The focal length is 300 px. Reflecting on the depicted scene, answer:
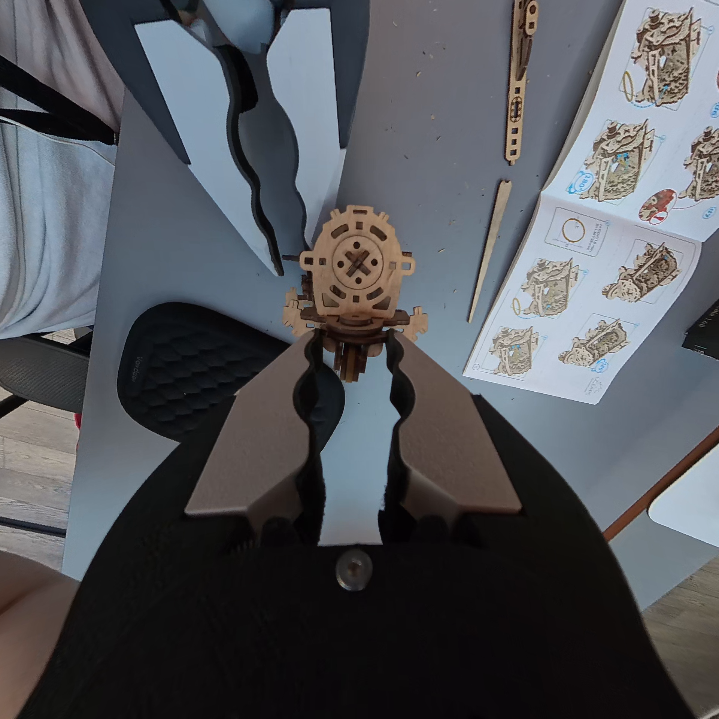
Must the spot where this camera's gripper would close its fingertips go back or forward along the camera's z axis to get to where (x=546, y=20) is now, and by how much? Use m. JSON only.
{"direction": "forward", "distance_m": 0.029}

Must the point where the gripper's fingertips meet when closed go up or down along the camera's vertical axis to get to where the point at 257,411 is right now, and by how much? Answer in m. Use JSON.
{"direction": "down", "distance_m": 0.028}

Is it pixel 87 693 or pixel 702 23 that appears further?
pixel 702 23

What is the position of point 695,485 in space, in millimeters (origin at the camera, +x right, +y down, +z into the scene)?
(376, 141, 338)

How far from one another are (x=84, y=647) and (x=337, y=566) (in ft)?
0.127

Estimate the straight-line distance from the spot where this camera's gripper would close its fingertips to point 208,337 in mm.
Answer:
140

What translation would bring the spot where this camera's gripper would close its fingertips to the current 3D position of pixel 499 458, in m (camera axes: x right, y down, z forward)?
(0.036, 0.037, -0.079)

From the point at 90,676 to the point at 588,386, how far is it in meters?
0.352

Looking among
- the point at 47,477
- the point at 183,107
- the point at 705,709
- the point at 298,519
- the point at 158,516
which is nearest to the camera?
the point at 158,516

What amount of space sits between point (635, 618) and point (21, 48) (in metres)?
0.352

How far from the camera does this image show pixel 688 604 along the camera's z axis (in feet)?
5.924

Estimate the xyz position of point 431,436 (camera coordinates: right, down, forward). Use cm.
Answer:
(1.9, 2.0, 8.0)

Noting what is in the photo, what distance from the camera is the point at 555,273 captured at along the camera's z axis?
23.5cm

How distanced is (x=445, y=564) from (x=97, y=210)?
0.314m

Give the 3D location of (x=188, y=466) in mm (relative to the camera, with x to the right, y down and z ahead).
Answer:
(-41, 26, 72)

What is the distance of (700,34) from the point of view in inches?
7.08

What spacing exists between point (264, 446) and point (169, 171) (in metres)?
0.223

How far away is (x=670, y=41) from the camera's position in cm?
17.9

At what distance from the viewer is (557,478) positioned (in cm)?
6.9

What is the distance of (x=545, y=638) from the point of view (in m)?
0.043

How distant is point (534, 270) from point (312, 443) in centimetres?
23.3

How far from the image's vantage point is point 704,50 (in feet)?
0.599

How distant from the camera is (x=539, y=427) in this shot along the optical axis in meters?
0.303

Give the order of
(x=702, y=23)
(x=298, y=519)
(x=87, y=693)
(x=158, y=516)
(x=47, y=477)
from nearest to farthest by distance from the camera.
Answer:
(x=87, y=693) < (x=158, y=516) < (x=702, y=23) < (x=298, y=519) < (x=47, y=477)

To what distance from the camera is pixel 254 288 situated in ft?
0.783

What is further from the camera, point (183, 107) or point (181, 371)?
point (181, 371)
